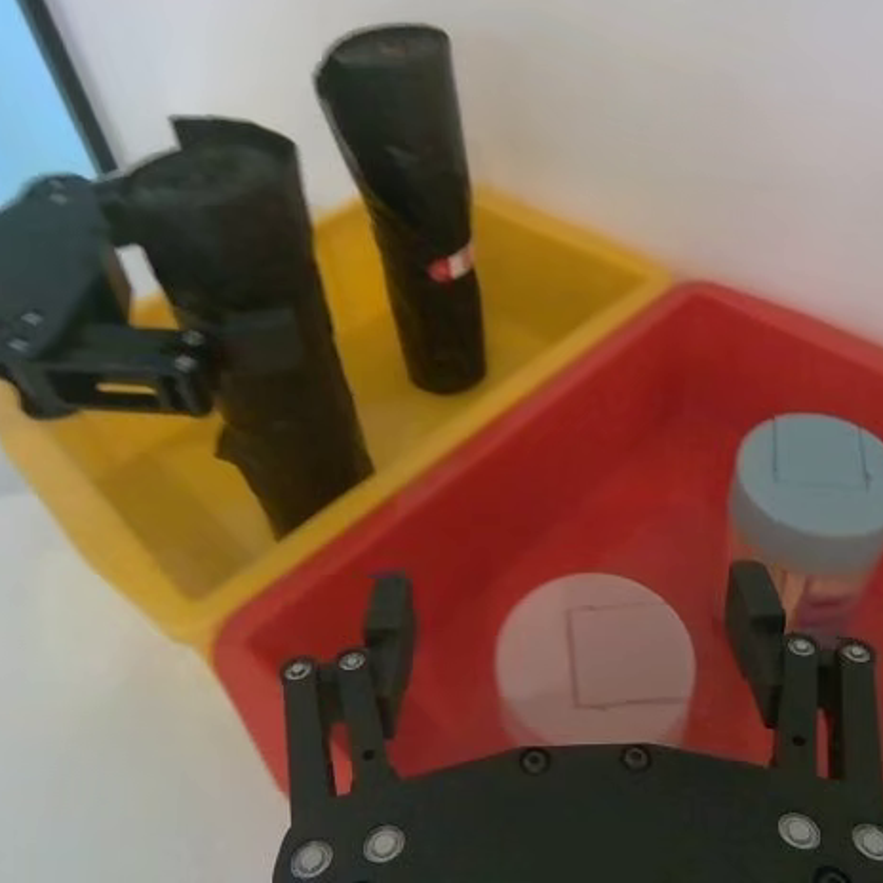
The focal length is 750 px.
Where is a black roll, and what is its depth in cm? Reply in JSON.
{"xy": [385, 82], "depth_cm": 26.3}
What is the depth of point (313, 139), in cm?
47.7
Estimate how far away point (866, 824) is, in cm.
9.9
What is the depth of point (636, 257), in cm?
33.7
